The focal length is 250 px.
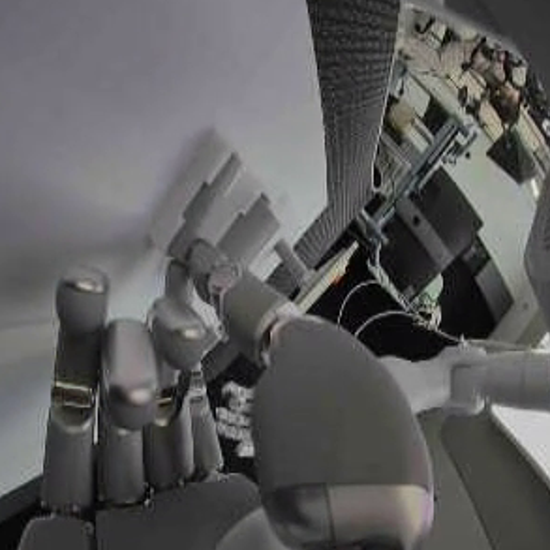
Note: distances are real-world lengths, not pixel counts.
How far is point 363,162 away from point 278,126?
279 mm

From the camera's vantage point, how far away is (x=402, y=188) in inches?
44.69

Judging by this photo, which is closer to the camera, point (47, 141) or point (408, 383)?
point (47, 141)

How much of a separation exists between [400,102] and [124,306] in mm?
1458

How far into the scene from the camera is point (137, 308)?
147mm

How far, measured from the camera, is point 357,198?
0.523 m

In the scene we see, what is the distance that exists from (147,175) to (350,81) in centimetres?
16.6

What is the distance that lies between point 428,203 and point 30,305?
140.1cm

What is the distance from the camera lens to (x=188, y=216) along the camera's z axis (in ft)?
0.382

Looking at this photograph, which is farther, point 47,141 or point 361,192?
point 361,192

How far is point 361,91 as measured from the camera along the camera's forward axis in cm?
20.5

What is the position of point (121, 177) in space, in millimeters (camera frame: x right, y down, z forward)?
(-57, -32, 83)

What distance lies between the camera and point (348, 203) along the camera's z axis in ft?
1.631

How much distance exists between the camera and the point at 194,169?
11.1 cm

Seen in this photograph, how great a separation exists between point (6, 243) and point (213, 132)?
0.091m

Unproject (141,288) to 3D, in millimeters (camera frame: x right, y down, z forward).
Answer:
(-79, 4, 137)

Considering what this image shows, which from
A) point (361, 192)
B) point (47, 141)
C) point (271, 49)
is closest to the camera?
point (47, 141)

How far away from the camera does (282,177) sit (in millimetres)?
191

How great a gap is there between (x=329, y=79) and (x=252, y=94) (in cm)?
7.4

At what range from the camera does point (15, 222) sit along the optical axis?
5.3cm

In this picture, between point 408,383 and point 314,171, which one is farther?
point 408,383

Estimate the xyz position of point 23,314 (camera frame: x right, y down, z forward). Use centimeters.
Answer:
(-10.5, 0.9, 7.1)

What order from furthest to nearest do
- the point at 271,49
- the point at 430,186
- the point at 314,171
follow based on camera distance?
the point at 430,186, the point at 314,171, the point at 271,49
